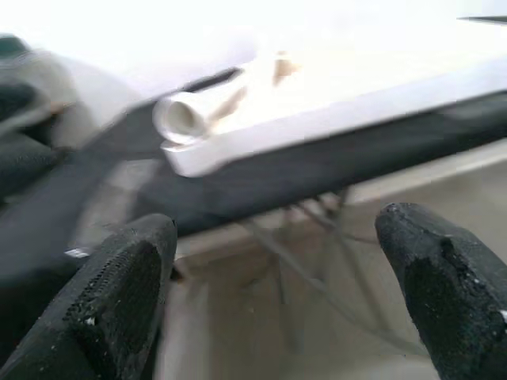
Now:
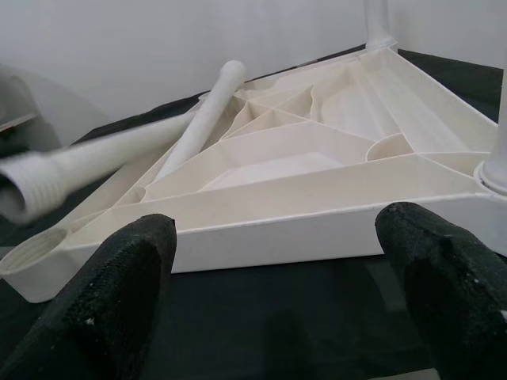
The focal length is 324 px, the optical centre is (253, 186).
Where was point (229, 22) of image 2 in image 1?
out of view
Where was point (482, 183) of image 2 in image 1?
out of view
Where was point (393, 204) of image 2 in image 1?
on the gripper
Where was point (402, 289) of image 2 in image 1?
on the gripper
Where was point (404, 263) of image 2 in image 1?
on the gripper
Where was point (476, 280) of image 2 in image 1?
on the gripper
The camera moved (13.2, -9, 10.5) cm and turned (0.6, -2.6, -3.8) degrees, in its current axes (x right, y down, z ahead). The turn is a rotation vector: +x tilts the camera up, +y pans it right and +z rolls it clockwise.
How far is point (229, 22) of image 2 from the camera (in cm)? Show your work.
Match in image 1: out of view, so can't triangulate
Depth ≈ 80.7 cm
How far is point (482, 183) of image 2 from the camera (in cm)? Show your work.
Match in image 1: out of view, so can't triangulate
Depth ≈ 15.5 cm
